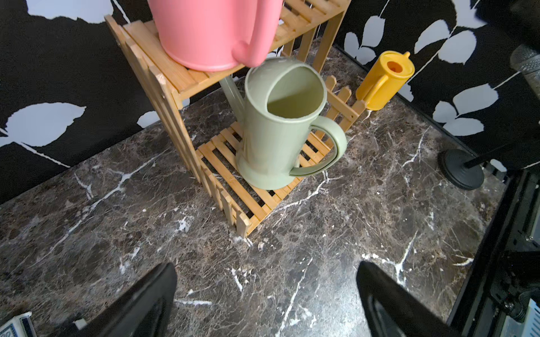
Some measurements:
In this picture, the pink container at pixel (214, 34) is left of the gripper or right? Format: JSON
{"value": "left"}
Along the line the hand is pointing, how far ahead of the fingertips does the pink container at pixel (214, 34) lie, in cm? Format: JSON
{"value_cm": 11.6}
